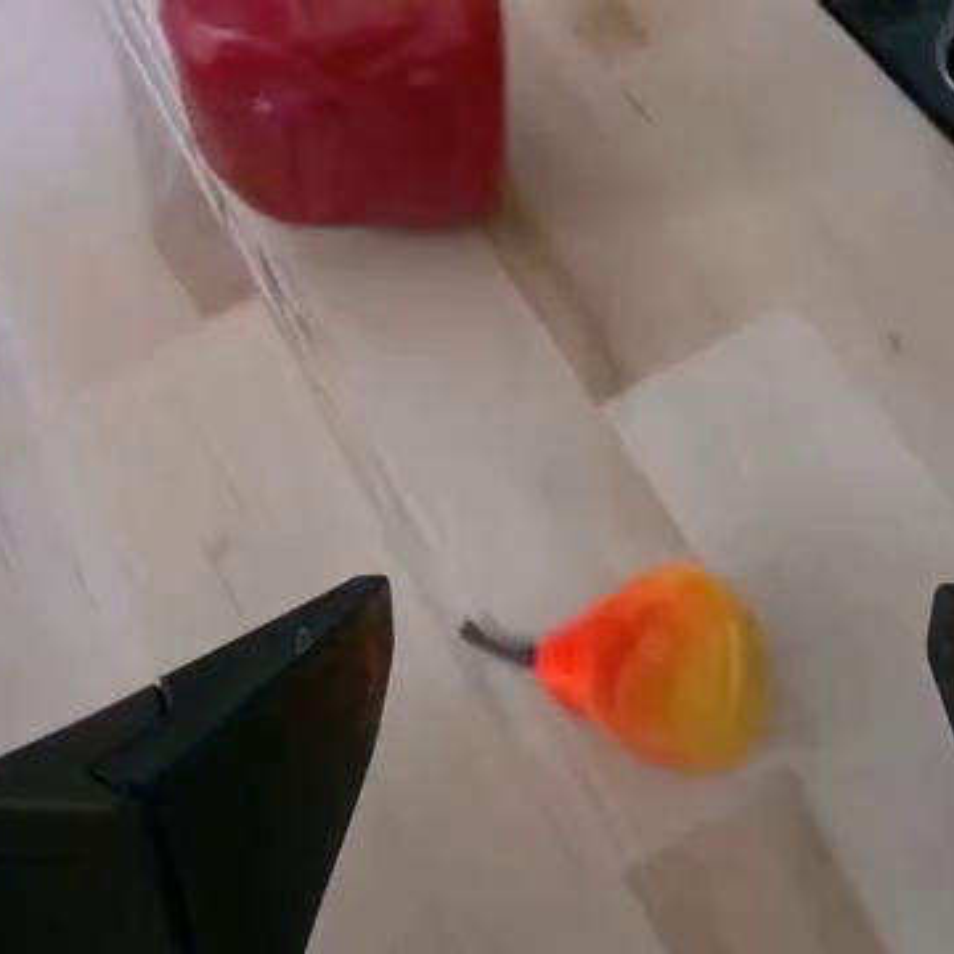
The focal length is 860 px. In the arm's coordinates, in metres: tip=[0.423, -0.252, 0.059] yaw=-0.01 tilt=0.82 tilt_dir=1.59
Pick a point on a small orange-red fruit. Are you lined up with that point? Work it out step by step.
Small orange-red fruit: pixel (642, 661)
Going straight down, the gripper lands at: (658, 660)
Gap right in the picture ≈ -0.003 m
Gap up in the picture ≈ 0.000 m
Picture right, in the arm's axes = (cos(yaw), sin(yaw)) = (cos(-0.01), sin(-0.01)) = (1.000, -0.010)
Picture up, in the arm's axes = (-sin(yaw), cos(yaw)) = (0.010, 1.000)
Move = gap right · picture right + gap up · picture up = -0.003 · (1.000, -0.010) + 0.000 · (0.010, 1.000) = (-0.003, 0.000) m
Target = tip + move = (0.423, -0.252) + (-0.003, 0.000) = (0.420, -0.252) m
Distance to move = √((-0.003)² + 0.000²) = 0.003 m
Lined up (within 0.02 m)? 0.003 < 0.02, so yes
